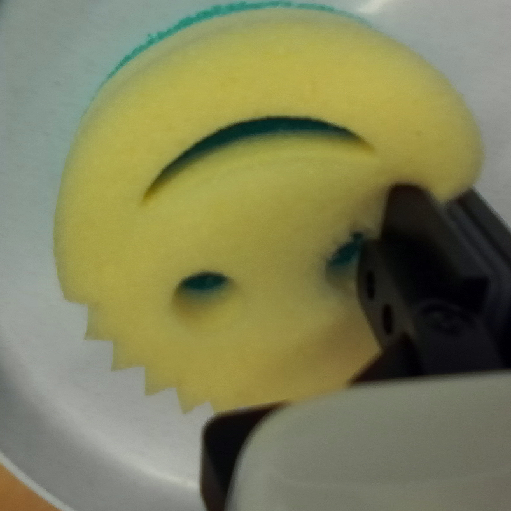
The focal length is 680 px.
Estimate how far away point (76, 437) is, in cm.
22.0
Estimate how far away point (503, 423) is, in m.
0.07
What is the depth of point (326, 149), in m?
0.14
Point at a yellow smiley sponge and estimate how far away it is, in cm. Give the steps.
Location: (261, 121)
Endpoints: (146, 380), (353, 17)
Size in pixels = √((353 − 146)² + (380 − 17)²) = 418 px
Actual size ≈ 9.9 cm
Depth = focal length × actual size ÷ size in pixels = 680 × 9.9 ÷ 418 = 16.1 cm
